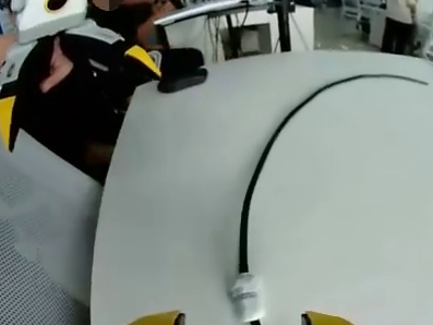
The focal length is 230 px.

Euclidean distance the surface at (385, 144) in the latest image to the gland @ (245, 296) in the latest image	238 mm
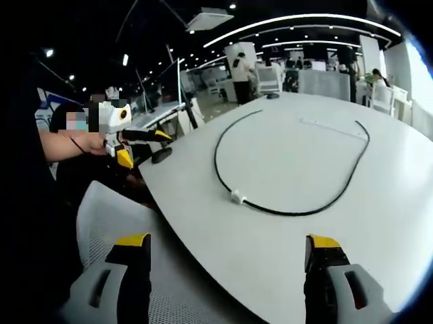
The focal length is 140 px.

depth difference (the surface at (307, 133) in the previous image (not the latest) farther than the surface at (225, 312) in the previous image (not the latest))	125 mm
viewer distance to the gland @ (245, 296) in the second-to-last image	128 mm
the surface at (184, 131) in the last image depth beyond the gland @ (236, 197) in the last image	1709 mm
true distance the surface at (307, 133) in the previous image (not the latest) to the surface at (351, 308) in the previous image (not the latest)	198 mm
